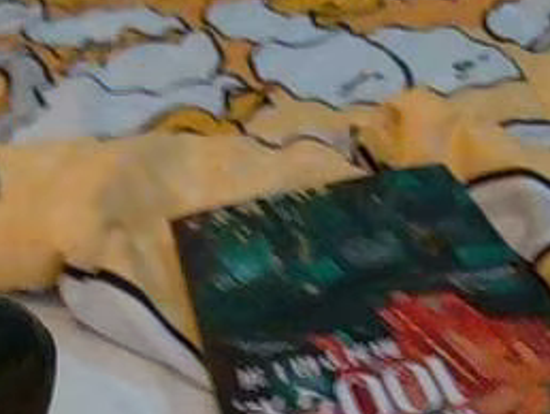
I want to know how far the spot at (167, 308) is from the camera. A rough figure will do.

Approximately 36 centimetres.

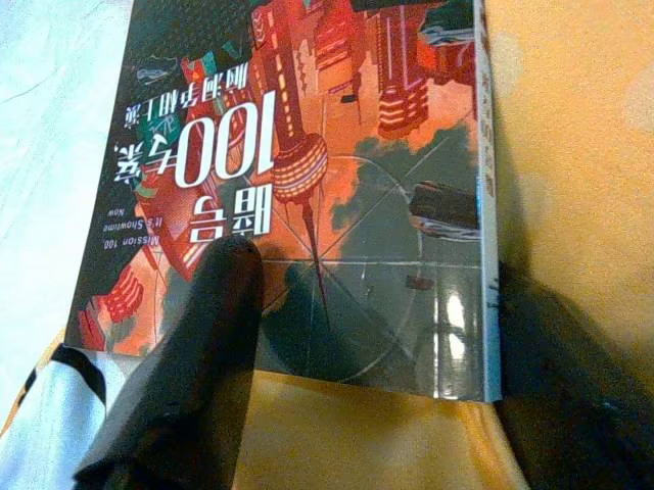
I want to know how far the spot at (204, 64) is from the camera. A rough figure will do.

Approximately 14 centimetres.

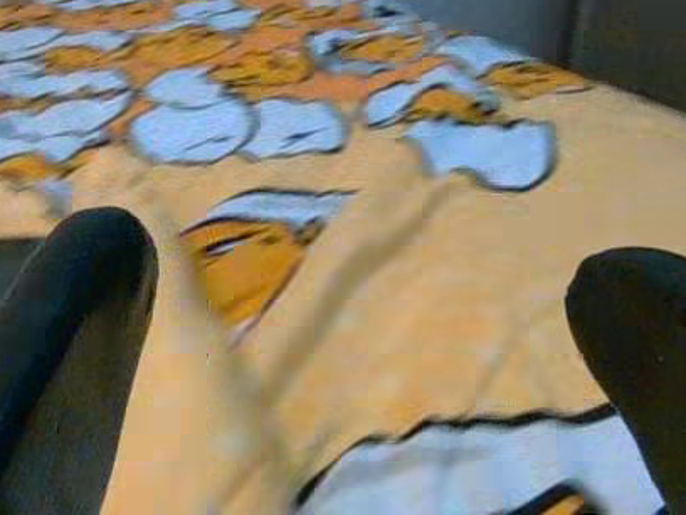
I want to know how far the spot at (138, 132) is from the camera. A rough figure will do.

Approximately 56 centimetres.

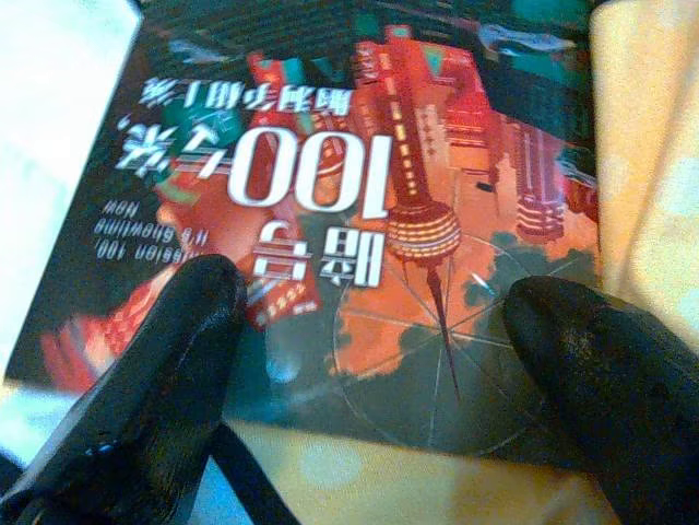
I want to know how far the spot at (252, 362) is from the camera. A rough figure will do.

Approximately 10 centimetres.

